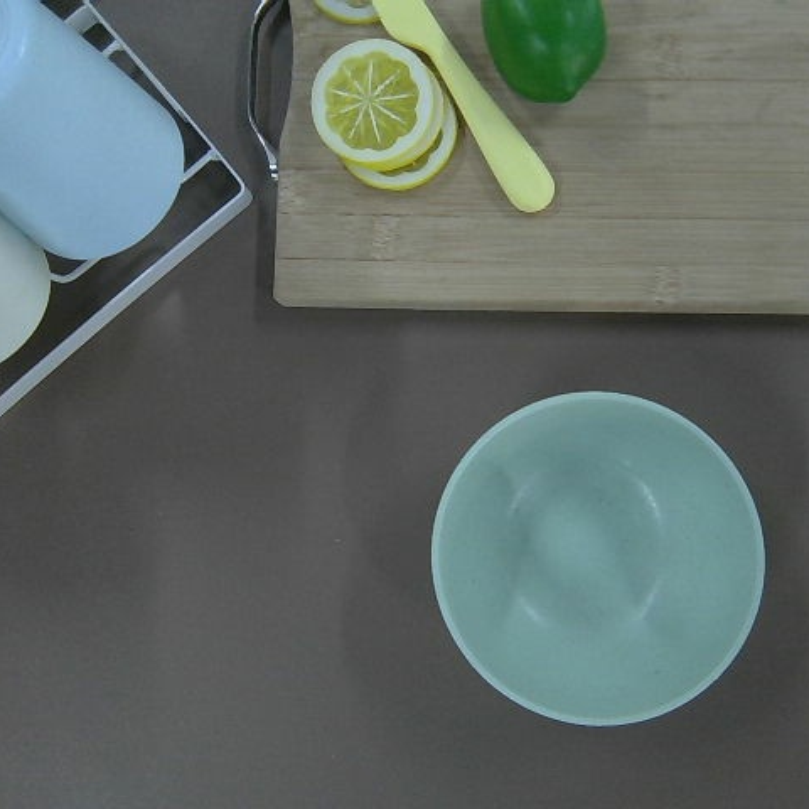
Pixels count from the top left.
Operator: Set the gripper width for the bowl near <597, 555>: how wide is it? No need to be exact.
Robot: 136mm
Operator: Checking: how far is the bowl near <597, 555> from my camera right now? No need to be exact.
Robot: 377mm
